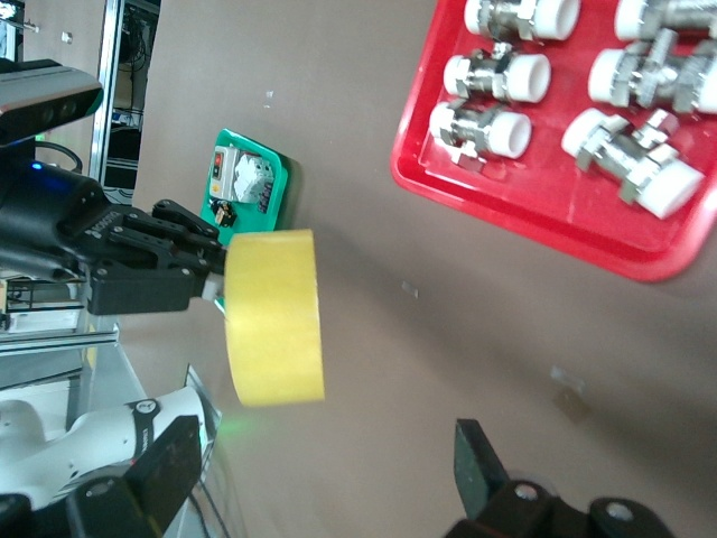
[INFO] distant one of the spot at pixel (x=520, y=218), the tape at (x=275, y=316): The spot at pixel (x=520, y=218).
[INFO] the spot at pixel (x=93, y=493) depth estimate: 10.3 cm.
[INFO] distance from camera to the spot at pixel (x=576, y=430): 40.6 cm.
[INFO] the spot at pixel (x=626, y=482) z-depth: 37.5 cm.
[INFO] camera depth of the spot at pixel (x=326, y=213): 67.5 cm.
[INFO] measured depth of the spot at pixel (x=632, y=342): 37.3 cm.
